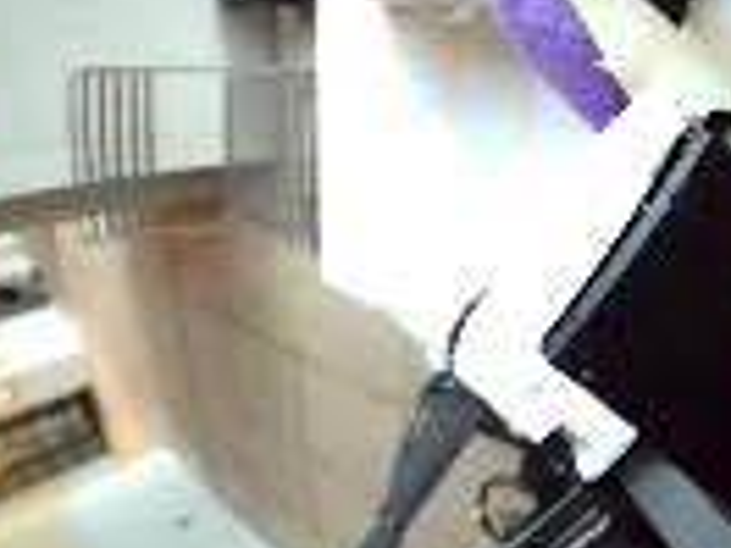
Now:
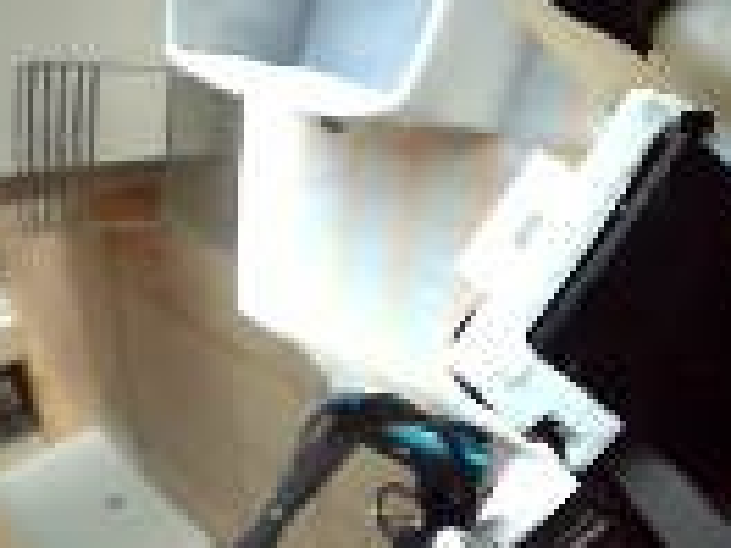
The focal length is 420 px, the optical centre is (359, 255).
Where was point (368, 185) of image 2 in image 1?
[472, 97]
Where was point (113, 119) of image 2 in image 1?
[170, 123]
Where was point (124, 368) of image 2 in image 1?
[192, 385]
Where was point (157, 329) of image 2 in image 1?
[224, 343]
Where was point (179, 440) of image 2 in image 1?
[250, 455]
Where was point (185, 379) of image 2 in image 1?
[254, 392]
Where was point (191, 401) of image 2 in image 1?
[260, 414]
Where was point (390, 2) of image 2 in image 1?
out of view
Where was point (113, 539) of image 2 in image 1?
out of view
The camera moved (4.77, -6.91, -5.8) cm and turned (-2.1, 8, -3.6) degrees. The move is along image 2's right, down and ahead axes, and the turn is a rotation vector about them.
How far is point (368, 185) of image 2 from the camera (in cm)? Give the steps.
In image 1: (472, 97)
Lens distortion: too large to triangulate
Depth ≈ 39.8 cm
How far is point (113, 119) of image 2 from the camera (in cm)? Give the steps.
In image 1: (170, 123)
Lens distortion: too large to triangulate
Depth ≈ 125.2 cm
